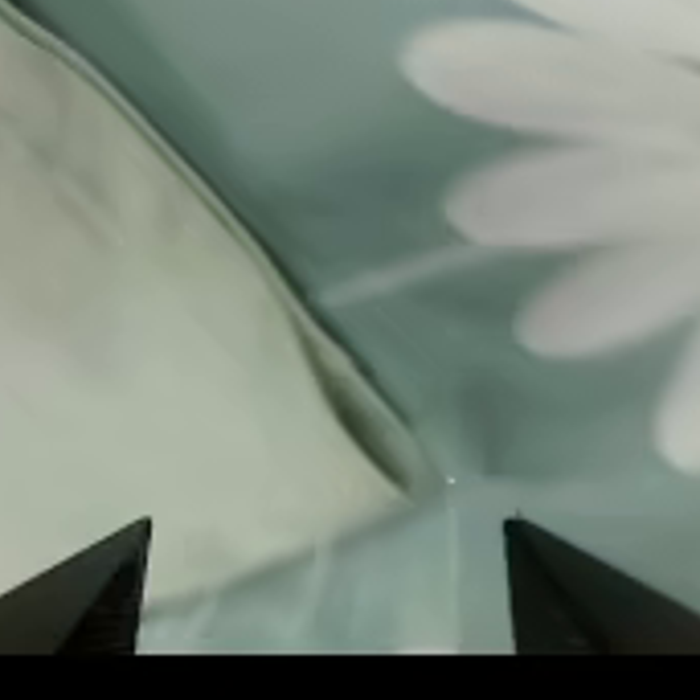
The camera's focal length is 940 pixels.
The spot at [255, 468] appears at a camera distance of 20.7 centimeters.
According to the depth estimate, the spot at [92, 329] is 19.9 centimeters from the camera.
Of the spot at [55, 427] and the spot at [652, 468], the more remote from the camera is the spot at [55, 427].
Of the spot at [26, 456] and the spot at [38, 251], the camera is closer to the spot at [38, 251].
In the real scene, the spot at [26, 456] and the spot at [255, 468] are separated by 6.6 centimeters, point to point.
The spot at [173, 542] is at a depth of 23.4 centimeters.
